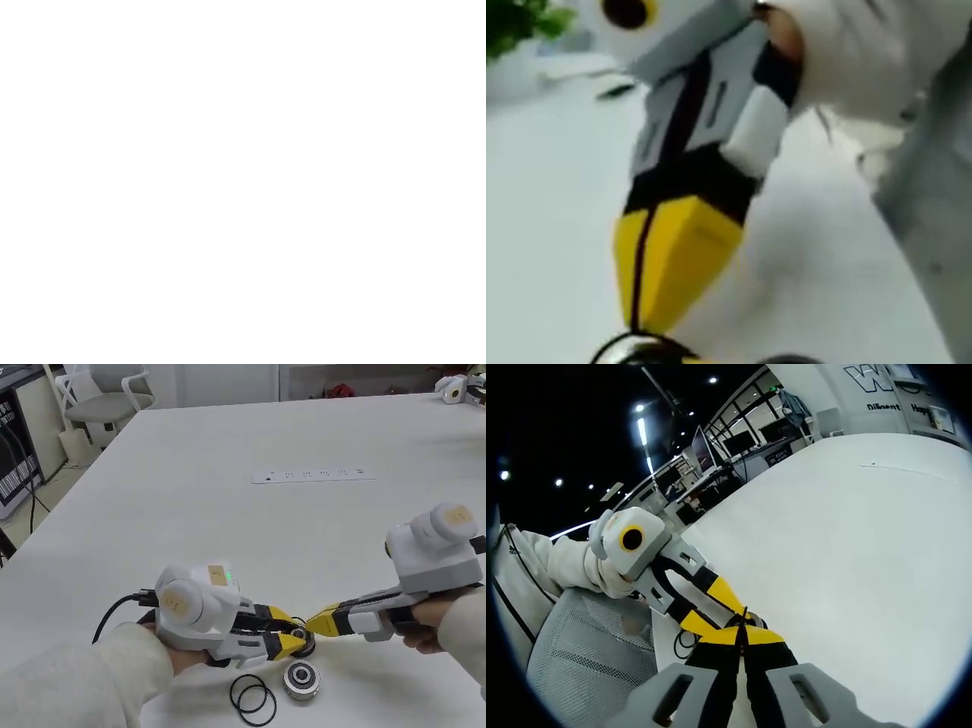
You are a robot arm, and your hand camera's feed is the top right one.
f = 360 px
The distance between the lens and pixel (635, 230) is 13.9 cm.
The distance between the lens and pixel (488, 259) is 19.0 cm.
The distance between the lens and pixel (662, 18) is 14.9 cm.
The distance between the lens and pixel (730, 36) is 16.0 cm.
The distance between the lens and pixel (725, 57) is 15.5 cm.
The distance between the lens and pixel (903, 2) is 20.4 cm.
